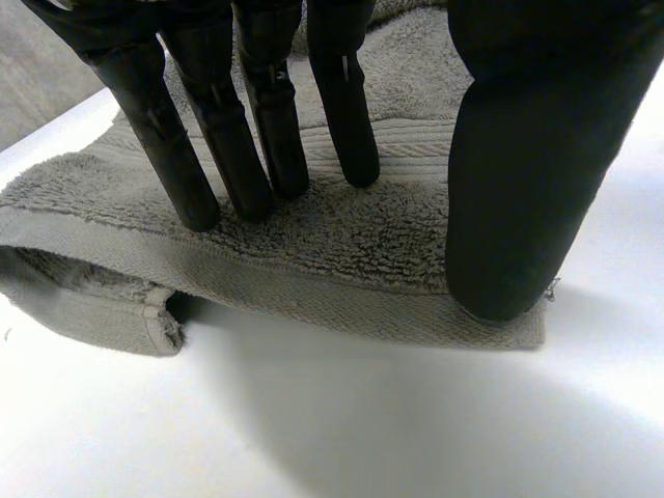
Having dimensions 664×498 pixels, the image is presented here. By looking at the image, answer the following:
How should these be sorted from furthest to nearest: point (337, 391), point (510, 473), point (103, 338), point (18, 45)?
point (18, 45) → point (103, 338) → point (337, 391) → point (510, 473)

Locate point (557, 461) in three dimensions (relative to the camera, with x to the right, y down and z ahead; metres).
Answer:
(0.054, 0.050, 0.097)

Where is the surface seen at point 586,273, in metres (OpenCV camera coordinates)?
(0.080, 0.007, 0.127)

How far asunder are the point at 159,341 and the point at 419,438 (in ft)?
0.30

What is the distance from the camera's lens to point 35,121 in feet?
1.94

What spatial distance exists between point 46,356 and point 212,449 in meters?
0.09

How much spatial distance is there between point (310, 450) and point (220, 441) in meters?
0.03

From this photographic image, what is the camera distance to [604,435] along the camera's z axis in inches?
3.86

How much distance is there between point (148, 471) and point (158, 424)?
13 millimetres

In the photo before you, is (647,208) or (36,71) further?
(36,71)

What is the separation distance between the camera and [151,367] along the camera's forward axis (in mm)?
141

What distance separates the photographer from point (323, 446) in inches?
4.36

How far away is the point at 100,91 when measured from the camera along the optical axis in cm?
63.0

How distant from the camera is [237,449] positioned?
0.378 feet

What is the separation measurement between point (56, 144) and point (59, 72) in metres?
0.23

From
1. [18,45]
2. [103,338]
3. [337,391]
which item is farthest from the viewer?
[18,45]

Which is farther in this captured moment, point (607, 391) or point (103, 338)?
point (103, 338)

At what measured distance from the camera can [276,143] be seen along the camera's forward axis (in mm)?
139

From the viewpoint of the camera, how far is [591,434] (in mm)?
99

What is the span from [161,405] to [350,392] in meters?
0.06

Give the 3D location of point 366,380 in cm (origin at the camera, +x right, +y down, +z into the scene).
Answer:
(1.0, 3.8, 12.0)

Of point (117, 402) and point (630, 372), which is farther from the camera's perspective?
point (117, 402)

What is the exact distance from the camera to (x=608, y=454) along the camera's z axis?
95 mm
